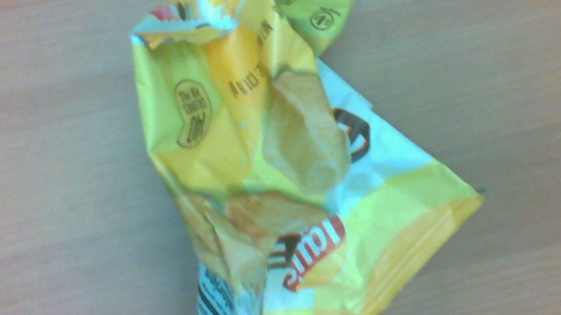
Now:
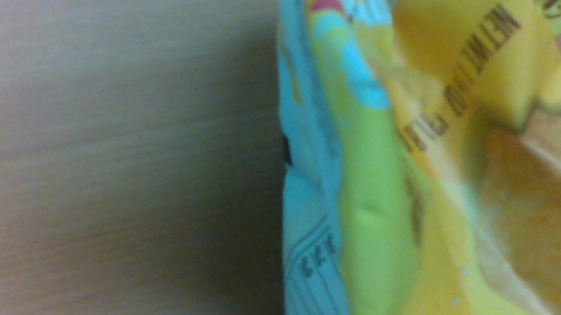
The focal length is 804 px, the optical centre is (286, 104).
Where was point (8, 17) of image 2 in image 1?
[62, 44]
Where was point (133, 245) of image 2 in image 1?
[134, 164]
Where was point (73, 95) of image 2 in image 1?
[98, 83]
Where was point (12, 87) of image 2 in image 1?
[65, 81]
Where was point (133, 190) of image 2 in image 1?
[133, 134]
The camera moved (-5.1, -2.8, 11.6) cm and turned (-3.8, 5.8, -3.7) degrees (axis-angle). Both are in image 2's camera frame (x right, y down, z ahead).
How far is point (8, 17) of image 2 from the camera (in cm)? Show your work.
Same point in image 1: (62, 44)
Lens distortion: small
Without the rotation = (62, 44) rotated by (3.8, -5.8, 3.7) degrees = (-24, -31)
Disparity in y = -31 − 17 = -48 px
Pixels from centre = -31 − 104 = -135 px
Depth = (focal length × move down − pixels from centre × move ahead) ÷ disparity = (804 × (-2.8) − (-135) × 11.6) ÷ (-48) = (-2251.2 − (-1566)) ÷ (-48) = -685.2 ÷ (-48) = 14.3 cm
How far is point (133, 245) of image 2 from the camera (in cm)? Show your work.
Same point in image 1: (134, 164)
Lens distortion: small
Without the rotation = (134, 164) rotated by (3.8, -5.8, 3.7) degrees = (46, 99)
Disparity in y = 99 − 245 = -146 px
Pixels from centre = 99 − 104 = -5 px
Depth = (focal length × move down − pixels from centre × move ahead) ÷ disparity = (804 × (-2.8) − (-5) × 11.6) ÷ (-146) = (-2251.2 − (-58)) ÷ (-146) = -2193.2 ÷ (-146) = 15.0 cm
